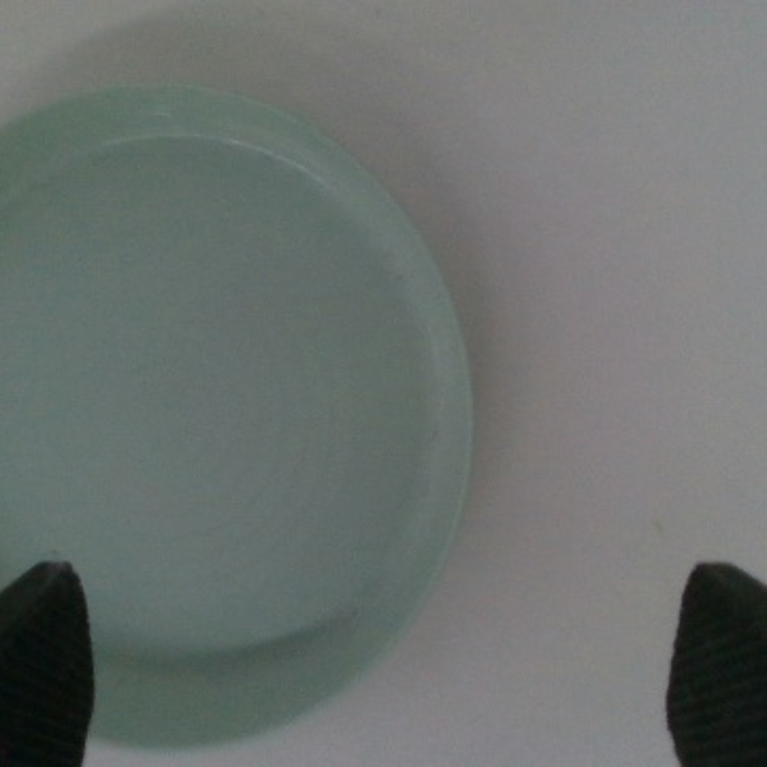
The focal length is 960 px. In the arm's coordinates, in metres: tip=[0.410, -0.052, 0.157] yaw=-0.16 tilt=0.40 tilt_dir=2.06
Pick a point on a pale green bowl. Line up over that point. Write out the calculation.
Pale green bowl: pixel (160, 405)
Going straight down, the gripper lands at: (493, 468)
Error right in the image ~ -0.102 m
Error up in the image ~ 0.016 m
Image right, in the arm's axes = (cos(yaw), sin(yaw)) = (cos(-0.16), sin(-0.16)) = (0.987, -0.159)
Image up, in the arm's axes = (-sin(yaw), cos(yaw)) = (0.159, 0.987)
Move = error right * image right + error up * image up = -0.102 * (0.987, -0.159) + 0.016 * (0.159, 0.987) = (-0.098, 0.032) m
Target = tip + move = (0.410, -0.052) + (-0.098, 0.032) = (0.312, -0.020) m
Length of the move = sqrt((-0.098)**2 + 0.032**2) = 0.103 m
Lined up before the move (within 0.02 m)? 0.103 >= 0.02, so no
